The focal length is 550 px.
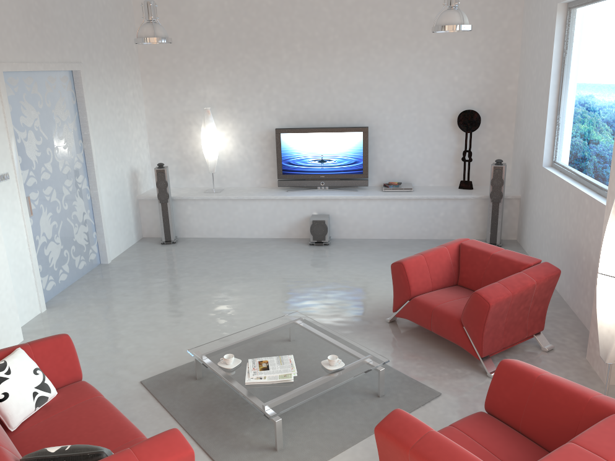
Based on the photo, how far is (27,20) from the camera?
5612mm

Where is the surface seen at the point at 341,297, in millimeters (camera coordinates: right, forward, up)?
(372, 5991, -730)

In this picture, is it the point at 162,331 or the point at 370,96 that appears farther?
the point at 370,96

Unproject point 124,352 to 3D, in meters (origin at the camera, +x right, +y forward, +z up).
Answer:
(-1.66, 4.96, -1.10)

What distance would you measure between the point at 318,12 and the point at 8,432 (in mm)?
6477

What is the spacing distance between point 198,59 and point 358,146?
2695 millimetres

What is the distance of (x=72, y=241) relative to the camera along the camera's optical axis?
6.63m

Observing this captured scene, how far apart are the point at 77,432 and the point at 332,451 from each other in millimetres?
1580

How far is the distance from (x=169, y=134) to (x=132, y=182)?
1.01m

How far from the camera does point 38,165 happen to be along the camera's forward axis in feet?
19.5

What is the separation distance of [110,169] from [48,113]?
1.36 meters

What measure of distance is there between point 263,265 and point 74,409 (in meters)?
3.74

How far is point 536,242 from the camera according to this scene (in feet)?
22.2

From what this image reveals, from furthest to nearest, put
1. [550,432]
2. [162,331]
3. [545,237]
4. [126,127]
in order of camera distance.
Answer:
1. [126,127]
2. [545,237]
3. [162,331]
4. [550,432]

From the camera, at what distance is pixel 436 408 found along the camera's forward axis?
4014mm

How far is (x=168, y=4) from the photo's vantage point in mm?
7963

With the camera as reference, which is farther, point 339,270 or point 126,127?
point 126,127

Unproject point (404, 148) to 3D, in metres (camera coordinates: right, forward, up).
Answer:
(1.43, 8.15, 1.21)

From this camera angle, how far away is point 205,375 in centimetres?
452

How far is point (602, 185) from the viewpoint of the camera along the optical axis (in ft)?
16.8

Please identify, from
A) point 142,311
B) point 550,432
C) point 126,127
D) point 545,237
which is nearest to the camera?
point 550,432

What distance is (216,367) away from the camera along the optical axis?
4097mm
